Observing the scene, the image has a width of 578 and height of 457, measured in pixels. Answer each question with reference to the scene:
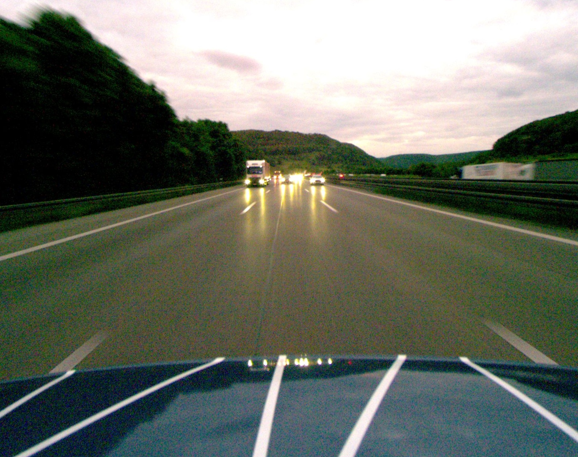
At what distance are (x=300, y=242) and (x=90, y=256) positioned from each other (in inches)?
185

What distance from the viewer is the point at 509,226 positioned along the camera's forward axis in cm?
1028

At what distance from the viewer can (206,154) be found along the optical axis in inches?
2100

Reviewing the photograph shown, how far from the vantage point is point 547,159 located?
44.9 metres

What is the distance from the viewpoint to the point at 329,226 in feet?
35.8

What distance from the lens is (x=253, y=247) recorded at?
325 inches

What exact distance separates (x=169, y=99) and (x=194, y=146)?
65.0 ft

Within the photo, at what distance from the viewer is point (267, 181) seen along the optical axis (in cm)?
5244

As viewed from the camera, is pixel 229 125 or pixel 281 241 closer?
pixel 281 241

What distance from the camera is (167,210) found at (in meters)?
17.6

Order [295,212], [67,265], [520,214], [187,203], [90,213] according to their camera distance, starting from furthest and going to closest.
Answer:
[187,203], [90,213], [295,212], [520,214], [67,265]

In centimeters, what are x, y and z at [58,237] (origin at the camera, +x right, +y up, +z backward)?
(-678, -23, -1035)

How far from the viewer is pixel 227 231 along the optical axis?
1059cm

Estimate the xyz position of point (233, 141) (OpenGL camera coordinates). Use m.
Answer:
(-11.13, 16.96, -67.41)

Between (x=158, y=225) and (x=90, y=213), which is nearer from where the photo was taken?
(x=158, y=225)

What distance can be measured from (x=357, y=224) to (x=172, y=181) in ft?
104

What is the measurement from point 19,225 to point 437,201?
17552mm

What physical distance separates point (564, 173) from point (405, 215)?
4107 centimetres

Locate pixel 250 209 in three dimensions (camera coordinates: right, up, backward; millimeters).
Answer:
(-1954, 978, -17201)

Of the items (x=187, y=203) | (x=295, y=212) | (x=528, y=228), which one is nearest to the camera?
(x=528, y=228)

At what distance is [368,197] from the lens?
888 inches

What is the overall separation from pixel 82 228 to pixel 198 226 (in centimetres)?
403

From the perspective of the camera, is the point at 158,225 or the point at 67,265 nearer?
the point at 67,265
